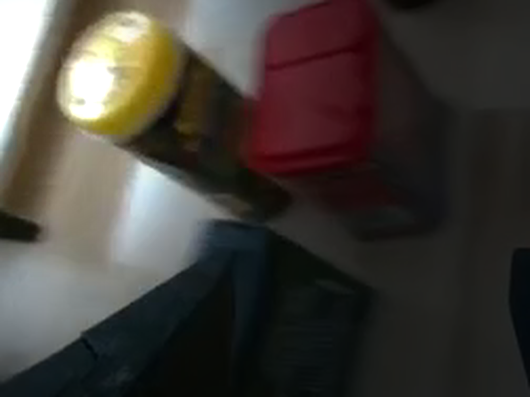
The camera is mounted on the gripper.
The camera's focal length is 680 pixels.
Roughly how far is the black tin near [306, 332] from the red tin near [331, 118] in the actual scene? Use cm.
About 7.4 centimetres.
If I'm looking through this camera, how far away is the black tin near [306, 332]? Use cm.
About 23.5 centimetres.
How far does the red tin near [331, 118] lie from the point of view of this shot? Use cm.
About 21.8 centimetres.
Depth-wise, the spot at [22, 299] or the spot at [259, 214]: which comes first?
The spot at [259, 214].
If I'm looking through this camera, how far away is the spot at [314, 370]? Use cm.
About 24.1 centimetres.
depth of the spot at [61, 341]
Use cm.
About 36.4 centimetres.
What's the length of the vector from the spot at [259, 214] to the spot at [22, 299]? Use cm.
About 16.3 centimetres.
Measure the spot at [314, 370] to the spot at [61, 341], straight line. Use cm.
About 17.4 centimetres.
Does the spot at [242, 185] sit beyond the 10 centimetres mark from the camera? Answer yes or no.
Yes.
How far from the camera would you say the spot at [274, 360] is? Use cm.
About 22.1 centimetres.
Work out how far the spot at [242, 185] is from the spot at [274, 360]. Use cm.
About 9.0 centimetres.
